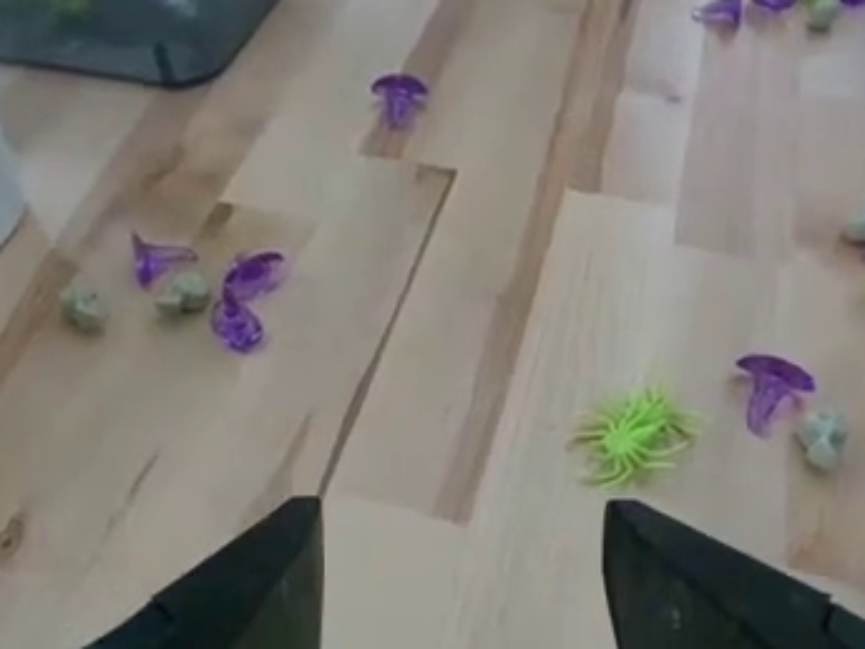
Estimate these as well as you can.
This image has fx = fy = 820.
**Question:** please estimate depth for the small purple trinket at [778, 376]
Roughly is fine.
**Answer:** 26 centimeters

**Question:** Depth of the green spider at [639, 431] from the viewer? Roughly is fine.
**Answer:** 25 centimeters

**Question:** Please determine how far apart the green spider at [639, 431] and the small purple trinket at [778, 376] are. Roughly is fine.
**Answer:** 5 centimeters

